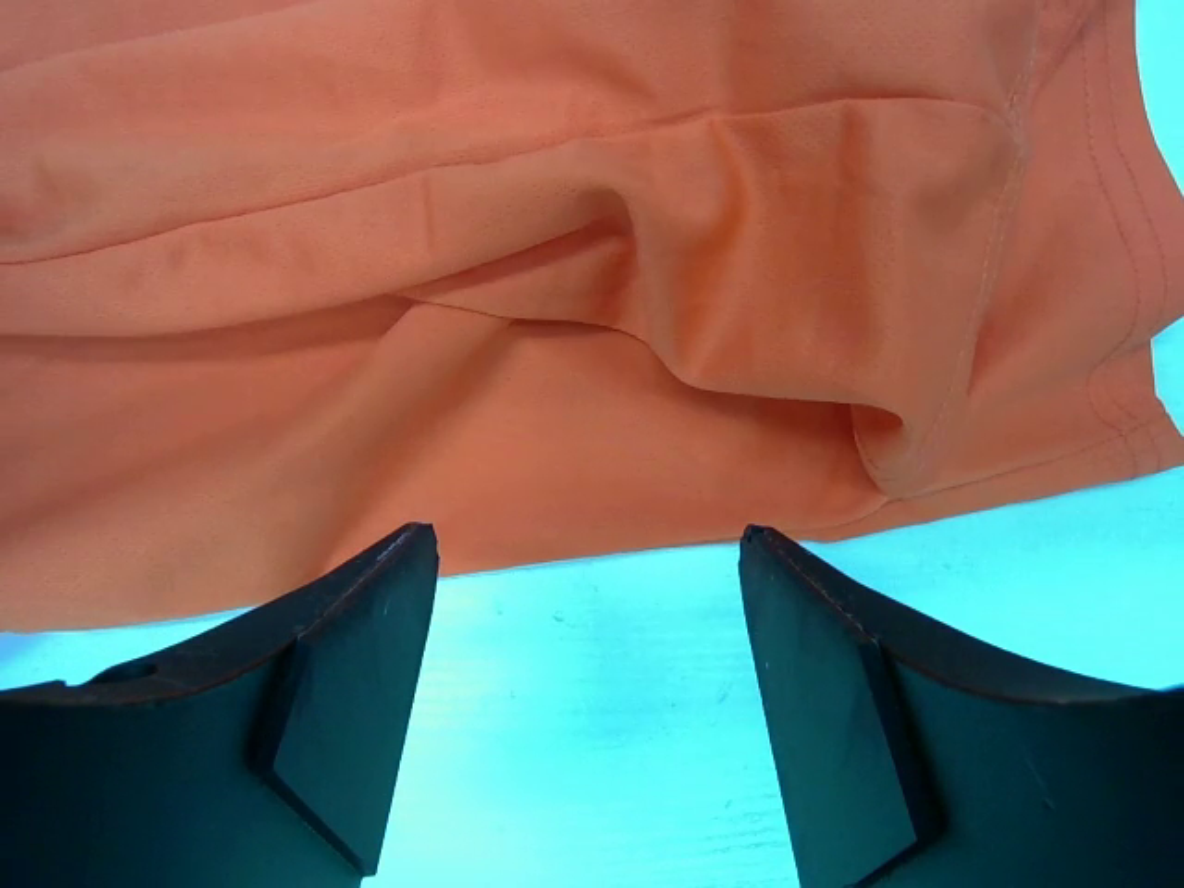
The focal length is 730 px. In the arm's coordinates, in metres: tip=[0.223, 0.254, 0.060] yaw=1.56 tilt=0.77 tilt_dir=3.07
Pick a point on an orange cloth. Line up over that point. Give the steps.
Orange cloth: at (548, 278)
Spot straight below the gripper: (577, 496)
Offset right in the picture ~ -0.007 m
Offset up in the picture ~ 0.058 m
Picture right, in the arm's axes = (cos(yaw), sin(yaw)) = (cos(1.56), sin(1.56)) = (0.011, 1.000)
Picture up, in the arm's axes = (-sin(yaw), cos(yaw)) = (-1.000, 0.011)
Move = offset right * picture right + offset up * picture up = -0.007 * (0.011, 1.000) + 0.058 * (-1.000, 0.011) = (-0.058, -0.006) m
Goal = tip + move = (0.223, 0.254) + (-0.058, -0.006) = (0.165, 0.248) m
Length of the move = sqrt((-0.058)**2 + (-0.006)**2) = 0.058 m
Lined up before moving (within 0.02 m)? 0.058 >= 0.02, so no
